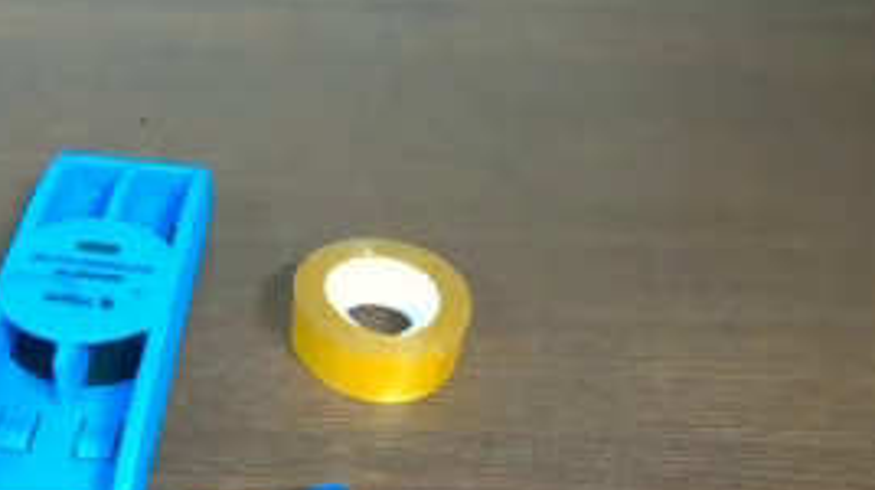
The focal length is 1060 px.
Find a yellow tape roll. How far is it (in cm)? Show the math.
Pixel: (393, 282)
Opposite edges: (295, 320), (468, 320)
Span in the image = 468 - 295 = 173 px
Physical span ~ 5.2 cm
Distance = focal length * physical span / span in the image = 1060 * 5.2 / 173 = 31.9 cm
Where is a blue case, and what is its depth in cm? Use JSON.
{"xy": [50, 423], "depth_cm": 28.8}
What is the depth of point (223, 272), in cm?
35.4
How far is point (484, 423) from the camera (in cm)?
31.6
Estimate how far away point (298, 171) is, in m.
0.401
